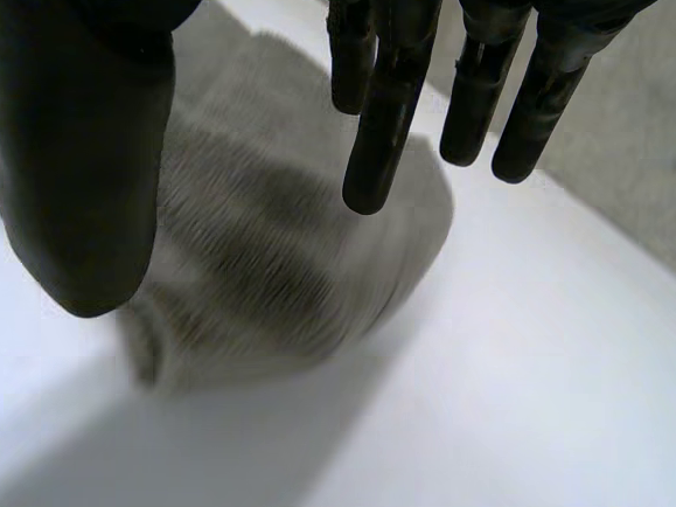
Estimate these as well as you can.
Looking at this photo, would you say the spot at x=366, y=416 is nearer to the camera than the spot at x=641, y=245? Yes.
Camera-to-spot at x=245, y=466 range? The depth is 25.5 cm.
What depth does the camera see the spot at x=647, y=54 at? The camera is 56.4 cm from the spot at x=647, y=54.
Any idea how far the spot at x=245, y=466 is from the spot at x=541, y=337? 30.2 cm or so.
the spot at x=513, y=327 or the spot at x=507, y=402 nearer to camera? The spot at x=507, y=402, it seems.
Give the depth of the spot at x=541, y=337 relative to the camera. The camera is 43.0 cm from the spot at x=541, y=337.
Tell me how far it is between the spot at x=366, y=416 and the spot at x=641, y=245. I get 53.6 cm.
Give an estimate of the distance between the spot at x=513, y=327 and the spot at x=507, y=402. Estimated: 8.2 cm.
